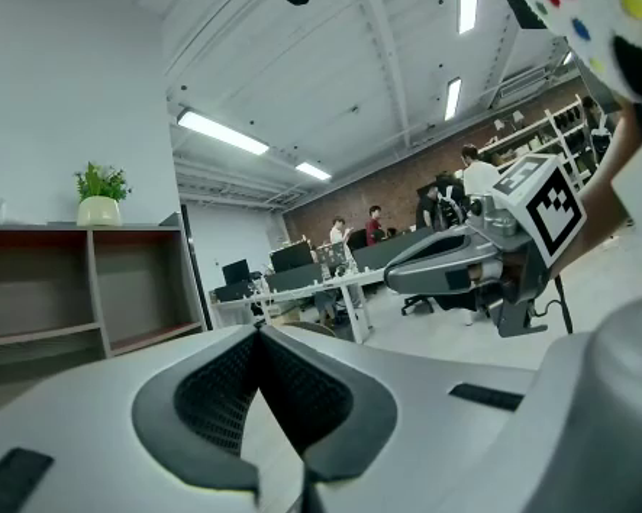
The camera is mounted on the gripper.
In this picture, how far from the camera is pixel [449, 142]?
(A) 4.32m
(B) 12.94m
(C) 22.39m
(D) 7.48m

A

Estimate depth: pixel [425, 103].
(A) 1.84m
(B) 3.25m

B

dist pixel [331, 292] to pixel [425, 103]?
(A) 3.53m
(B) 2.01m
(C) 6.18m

A

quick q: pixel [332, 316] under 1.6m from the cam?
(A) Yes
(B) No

B

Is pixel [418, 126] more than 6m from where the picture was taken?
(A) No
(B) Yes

A

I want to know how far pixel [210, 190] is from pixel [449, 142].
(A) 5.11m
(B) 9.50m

A

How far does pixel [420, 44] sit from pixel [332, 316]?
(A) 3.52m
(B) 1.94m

A

